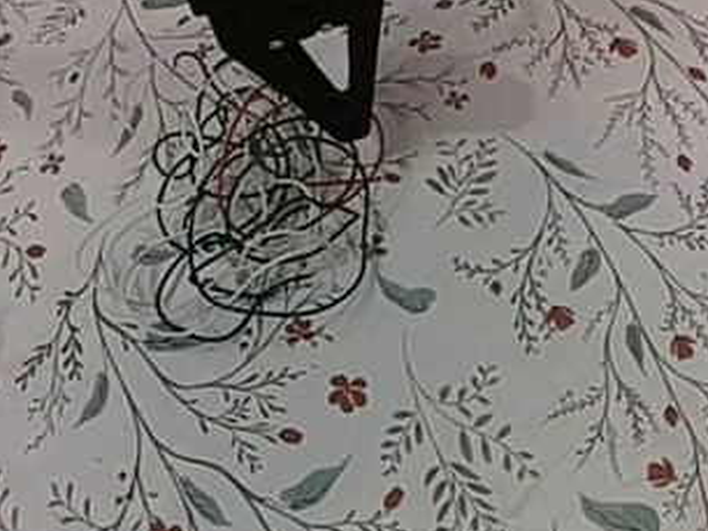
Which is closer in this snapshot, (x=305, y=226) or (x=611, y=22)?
(x=305, y=226)

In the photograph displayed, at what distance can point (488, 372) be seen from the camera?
31.5cm

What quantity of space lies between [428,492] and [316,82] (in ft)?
0.569

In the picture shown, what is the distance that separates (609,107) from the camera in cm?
37.4

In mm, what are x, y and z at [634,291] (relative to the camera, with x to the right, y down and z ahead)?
(119, 10, 323)

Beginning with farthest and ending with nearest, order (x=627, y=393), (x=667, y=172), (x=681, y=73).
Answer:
(x=681, y=73), (x=667, y=172), (x=627, y=393)

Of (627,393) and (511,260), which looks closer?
(627,393)

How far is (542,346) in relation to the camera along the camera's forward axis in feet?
1.041

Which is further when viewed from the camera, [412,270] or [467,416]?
[412,270]

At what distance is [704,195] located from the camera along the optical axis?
1.121 ft

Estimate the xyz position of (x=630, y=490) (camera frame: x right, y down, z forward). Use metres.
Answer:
(0.105, 0.087, 0.282)

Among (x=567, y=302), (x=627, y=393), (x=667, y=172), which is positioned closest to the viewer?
(x=627, y=393)

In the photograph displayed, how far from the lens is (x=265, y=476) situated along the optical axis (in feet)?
1.008

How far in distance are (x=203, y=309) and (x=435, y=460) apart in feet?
0.405

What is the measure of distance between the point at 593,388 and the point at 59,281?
25.1cm

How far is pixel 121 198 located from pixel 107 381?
0.097m

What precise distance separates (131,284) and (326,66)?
0.151 m

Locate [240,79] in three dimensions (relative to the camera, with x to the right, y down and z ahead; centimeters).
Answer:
(-6.2, -9.9, 41.5)

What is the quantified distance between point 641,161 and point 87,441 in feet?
0.928

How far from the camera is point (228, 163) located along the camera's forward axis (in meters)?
0.387

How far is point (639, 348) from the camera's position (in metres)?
0.310

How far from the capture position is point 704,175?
347 millimetres

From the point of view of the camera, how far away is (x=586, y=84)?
0.383 metres
